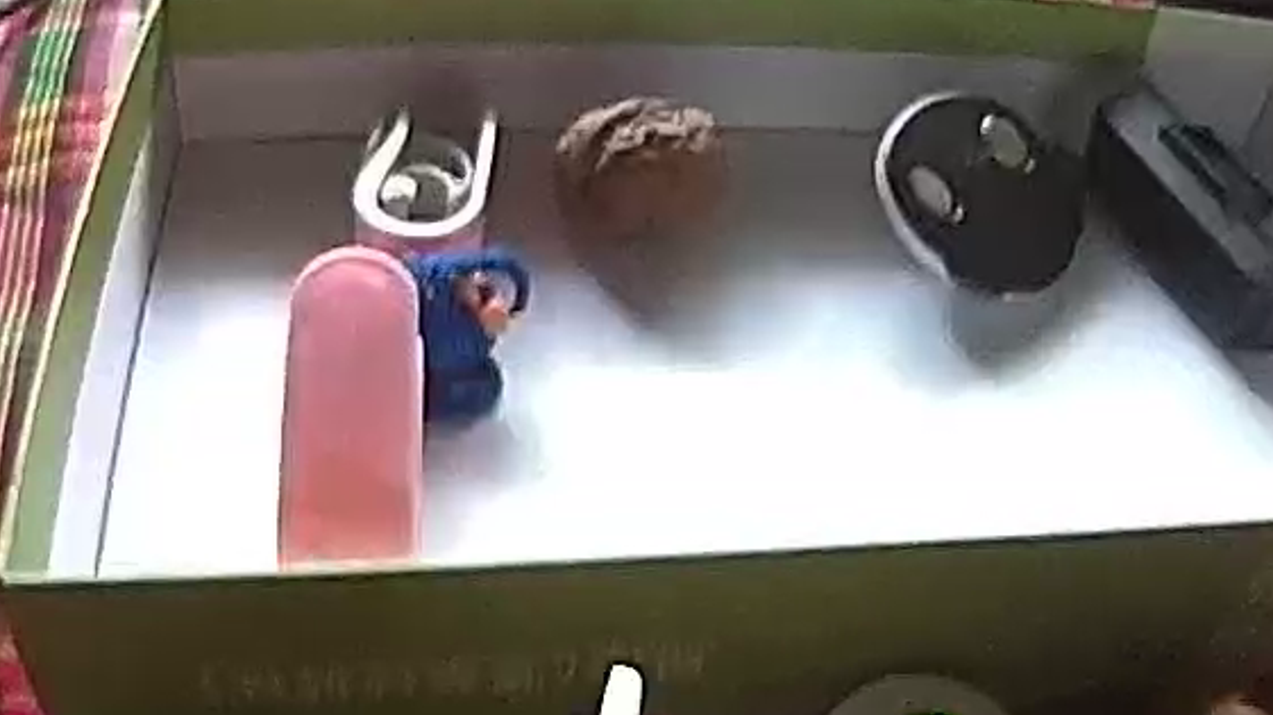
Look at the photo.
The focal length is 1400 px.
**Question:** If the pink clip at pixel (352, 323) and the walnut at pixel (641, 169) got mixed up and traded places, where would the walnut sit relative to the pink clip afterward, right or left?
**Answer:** left

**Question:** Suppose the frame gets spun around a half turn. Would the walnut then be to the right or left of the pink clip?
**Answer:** left

